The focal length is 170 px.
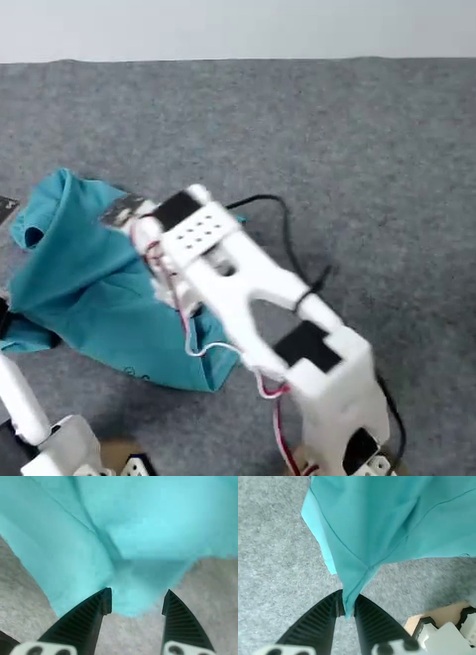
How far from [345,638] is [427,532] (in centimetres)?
16.7

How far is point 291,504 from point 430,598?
0.612 feet

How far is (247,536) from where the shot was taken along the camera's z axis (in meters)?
0.178

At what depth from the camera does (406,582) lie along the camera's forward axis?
19.4 centimetres

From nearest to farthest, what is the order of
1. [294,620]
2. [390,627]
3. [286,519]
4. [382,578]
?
[390,627] → [286,519] → [382,578] → [294,620]

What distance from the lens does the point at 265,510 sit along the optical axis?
168 mm

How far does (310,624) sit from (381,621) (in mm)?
40

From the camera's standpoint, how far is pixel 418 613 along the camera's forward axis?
0.686 feet

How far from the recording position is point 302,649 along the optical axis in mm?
73

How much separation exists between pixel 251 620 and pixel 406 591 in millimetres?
200

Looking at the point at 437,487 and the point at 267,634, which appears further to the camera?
the point at 267,634

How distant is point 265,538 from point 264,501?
1.47 inches

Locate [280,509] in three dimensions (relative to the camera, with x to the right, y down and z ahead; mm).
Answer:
(-76, -56, 168)

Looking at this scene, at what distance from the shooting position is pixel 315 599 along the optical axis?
0.673 feet

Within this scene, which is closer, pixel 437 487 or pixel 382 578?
pixel 437 487

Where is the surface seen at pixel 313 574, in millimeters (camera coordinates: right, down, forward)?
(-49, 10, 193)

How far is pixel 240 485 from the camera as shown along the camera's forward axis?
0.159 metres

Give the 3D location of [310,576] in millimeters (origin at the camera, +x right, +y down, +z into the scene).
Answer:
(-53, 12, 194)

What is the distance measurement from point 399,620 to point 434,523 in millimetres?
123

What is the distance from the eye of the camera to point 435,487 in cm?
15.0

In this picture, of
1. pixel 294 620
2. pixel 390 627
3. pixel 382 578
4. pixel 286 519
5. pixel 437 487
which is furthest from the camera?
pixel 294 620

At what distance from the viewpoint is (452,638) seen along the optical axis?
189mm

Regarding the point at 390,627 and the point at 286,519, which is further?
the point at 286,519
